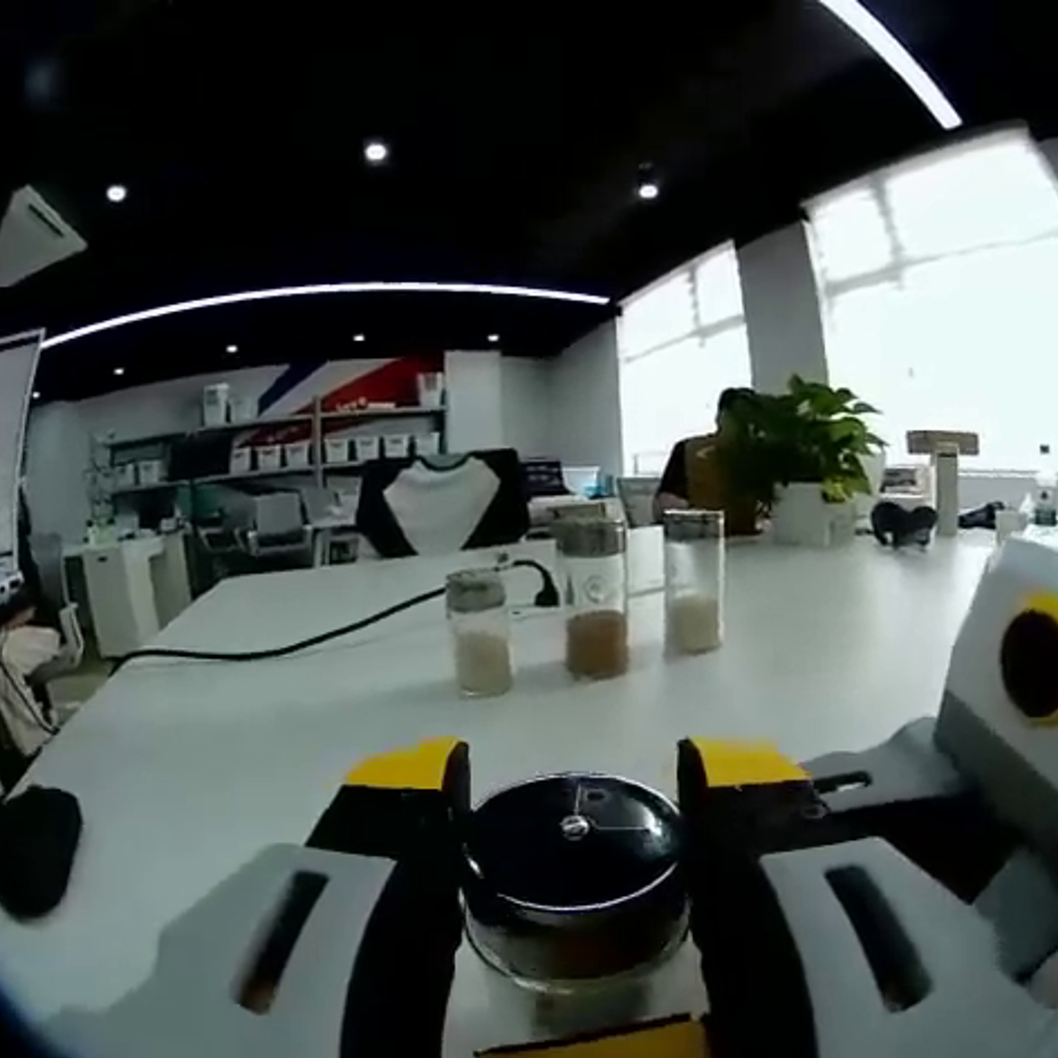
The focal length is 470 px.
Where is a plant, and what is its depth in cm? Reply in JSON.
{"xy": [803, 435], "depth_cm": 90.4}
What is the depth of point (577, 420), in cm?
523.7
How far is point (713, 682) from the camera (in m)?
0.338
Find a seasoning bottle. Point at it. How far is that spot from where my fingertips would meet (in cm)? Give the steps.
Where the fingertips would meet: at (569, 718), depth ≈ 12.4 cm
Seasoning bottle: at (590, 543), depth ≈ 35.0 cm
Forward = object depth − fingertip depth = 35.0 − 12.4 = 22.6 cm
Right of the fingertips ≈ 1.2 cm
Down from the fingertips ≈ -4.5 cm
Total distance = √(forward² + right² + down²) = √(22.6² + 1.2² + (-4.5)²) = 23.1 cm
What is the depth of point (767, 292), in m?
2.685
